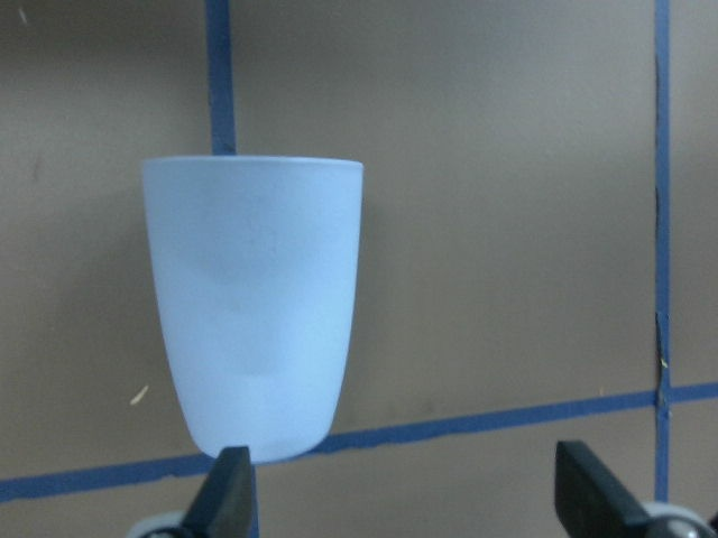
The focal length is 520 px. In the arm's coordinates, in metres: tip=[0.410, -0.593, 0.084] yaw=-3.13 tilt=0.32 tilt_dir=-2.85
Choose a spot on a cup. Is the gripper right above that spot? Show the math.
Cup: pixel (252, 234)
Where the gripper would land: (330, 391)
Gap right in the image ≈ -0.041 m
Gap up in the image ≈ 0.070 m
Image right, in the arm's axes = (cos(yaw), sin(yaw)) = (cos(-3.13), sin(-3.13)) = (-1.000, -0.012)
Image up, in the arm's axes = (-sin(yaw), cos(yaw)) = (0.012, -1.000)
Move = gap right * image right + gap up * image up = -0.041 * (-1.000, -0.012) + 0.070 * (0.012, -1.000) = (0.042, -0.070) m
New position = tip + move = (0.410, -0.593) + (0.042, -0.070) = (0.452, -0.663) m
Distance to move = sqrt(0.042^2 + (-0.070)^2) = 0.082 m
Lined up (within 0.02 m)? 0.082 >= 0.02, so no
